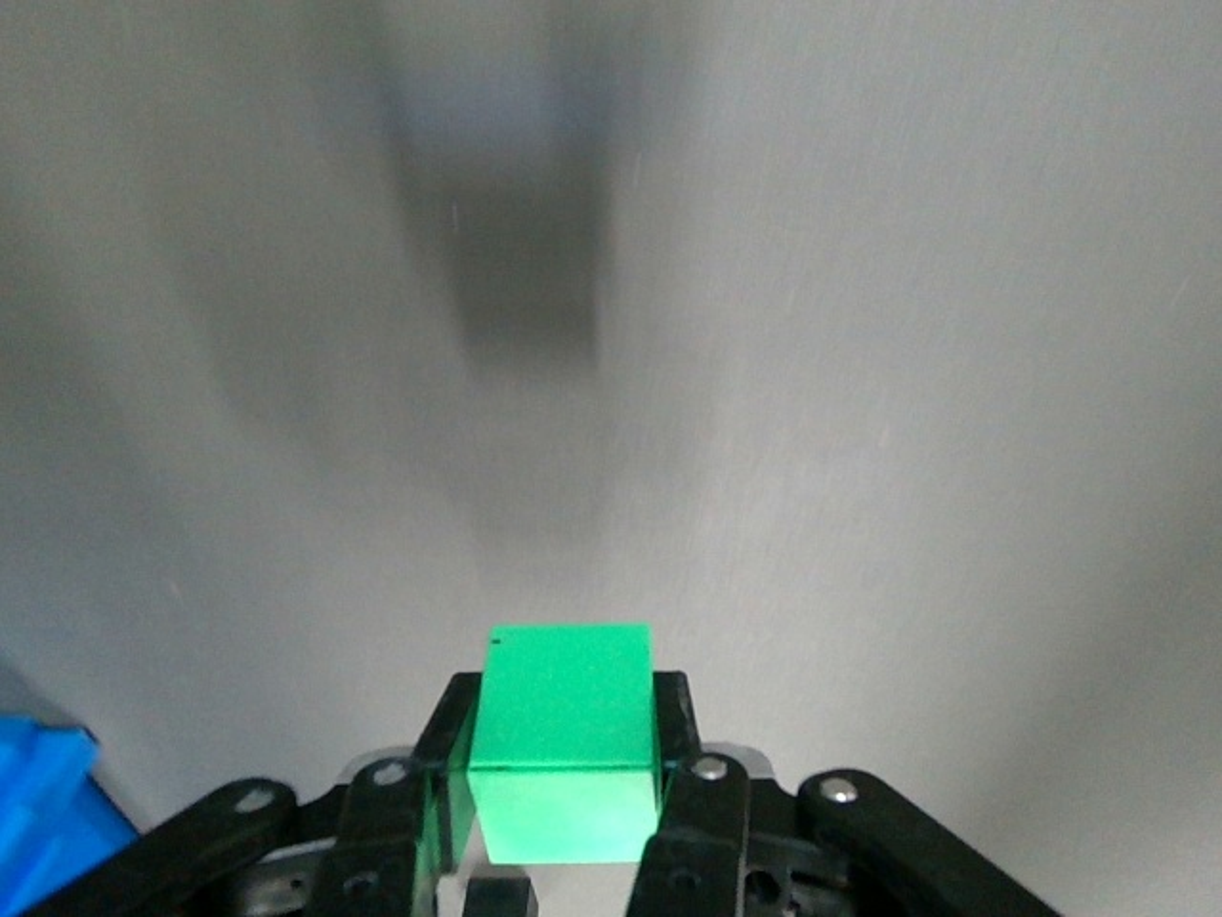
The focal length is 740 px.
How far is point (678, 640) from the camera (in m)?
0.283
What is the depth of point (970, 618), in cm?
27.0
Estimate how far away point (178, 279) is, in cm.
20.4
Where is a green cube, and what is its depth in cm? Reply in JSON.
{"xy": [562, 772], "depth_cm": 12.3}
